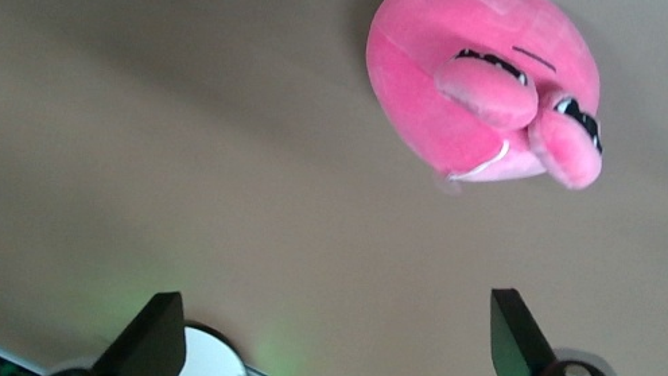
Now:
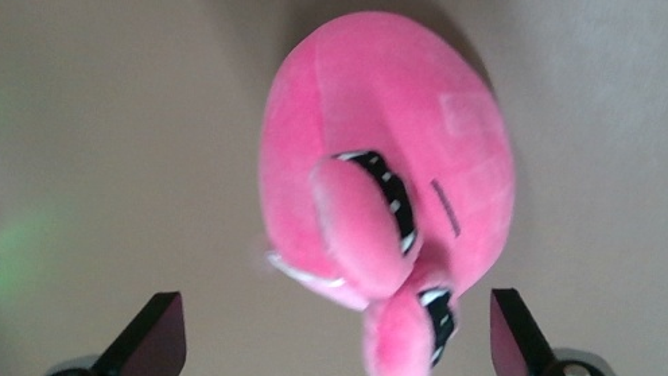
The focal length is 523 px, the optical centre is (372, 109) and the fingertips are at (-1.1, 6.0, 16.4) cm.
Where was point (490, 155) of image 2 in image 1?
[538, 9]
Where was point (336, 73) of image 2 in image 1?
[404, 32]
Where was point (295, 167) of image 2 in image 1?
[424, 105]
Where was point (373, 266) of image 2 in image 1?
[511, 98]
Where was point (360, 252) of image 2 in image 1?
[497, 95]
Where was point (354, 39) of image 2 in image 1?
[400, 6]
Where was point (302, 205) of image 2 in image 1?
[445, 125]
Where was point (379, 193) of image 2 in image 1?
[484, 62]
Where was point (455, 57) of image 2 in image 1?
out of view
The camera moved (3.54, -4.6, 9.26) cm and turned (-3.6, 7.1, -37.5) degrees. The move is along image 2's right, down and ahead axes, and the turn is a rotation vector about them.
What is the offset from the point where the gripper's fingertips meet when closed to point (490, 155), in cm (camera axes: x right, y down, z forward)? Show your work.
In image 1: (538, 9)
Lens distortion: small
Corrected for the turn = (538, 9) rotated by (3.6, -7.1, 37.5) degrees = (510, 80)
Disparity in y = 80 - 155 = -75 px
Pixels from centre = 80 - 109 = -29 px
Depth = (focal length · move down - pixels from centre · move ahead) / disparity = (523 · (-4.6) - (-29) · 9.26) / (-75) = (-2405.8 - (-268.54)) / (-75) = -2137.26 / (-75) = 28.5 cm
Right of the camera = (x - centre x) · depth / focal length = (490 - 372) · 28.5 / 523 = 6.4 cm
Down from the camera = (y - centre y) · depth / focal length = (155 - 109) · 28.5 / 523 = 2.5 cm
Offset = (right, down, depth) - fingertips = (6.4, 2.5, 28.5) - (-1.1, 6.0, 16.4) = (7.5, -3.5, 12.1) cm
If I closed now, would that point be between the fingertips? no
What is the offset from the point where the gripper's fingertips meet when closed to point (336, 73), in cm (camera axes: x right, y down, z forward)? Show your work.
In image 1: (404, 32)
Lens distortion: small
Corrected for the turn = (404, 32) rotated by (3.6, -7.1, 37.5) degrees = (395, 16)
Disparity in x = 395 - 336 = 59 px
Pixels from centre = 395 - 372 = 23 px
Depth = (focal length · move right - pixels from centre · move ahead) / disparity = (523 · 3.54 - 23 · 9.26) / 59 = (1851.42 - 212.98) / 59 = 1638.44 / 59 = 27.8 cm
Right of the camera = (x - centre x) · depth / focal length = (336 - 372) · 27.8 / 523 = -1.9 cm
Down from the camera = (y - centre y) · depth / focal length = (73 - 109) · 27.8 / 523 = -1.9 cm
Offset = (right, down, depth) - fingertips = (-1.9, -1.9, 27.8) - (-1.1, 6.0, 16.4) = (-0.8, -7.9, 11.4) cm
If I closed now, would that point be between the fingertips? no
